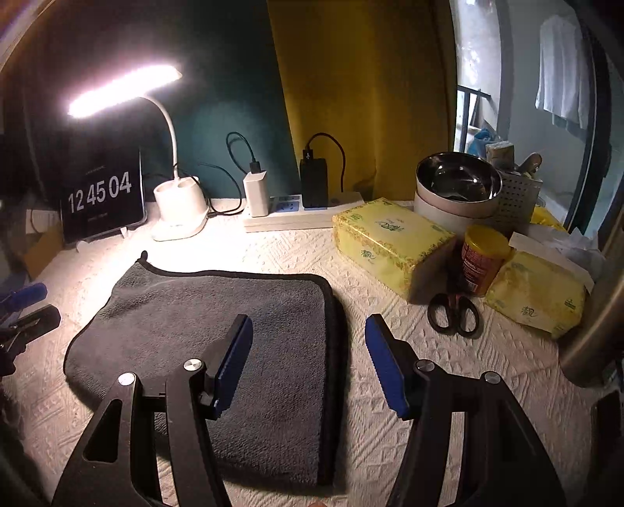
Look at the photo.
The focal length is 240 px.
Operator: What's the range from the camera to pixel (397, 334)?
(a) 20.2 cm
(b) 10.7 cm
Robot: (a) 20.2 cm
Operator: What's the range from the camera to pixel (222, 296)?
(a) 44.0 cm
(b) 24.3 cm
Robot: (b) 24.3 cm
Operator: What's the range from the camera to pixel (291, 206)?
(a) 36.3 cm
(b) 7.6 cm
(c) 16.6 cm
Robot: (a) 36.3 cm
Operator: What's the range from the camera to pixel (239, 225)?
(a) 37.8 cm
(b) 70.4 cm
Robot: (a) 37.8 cm
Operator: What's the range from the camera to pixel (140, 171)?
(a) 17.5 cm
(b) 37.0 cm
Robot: (b) 37.0 cm
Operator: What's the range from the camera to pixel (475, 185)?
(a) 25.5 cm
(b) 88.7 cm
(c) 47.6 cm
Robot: (a) 25.5 cm
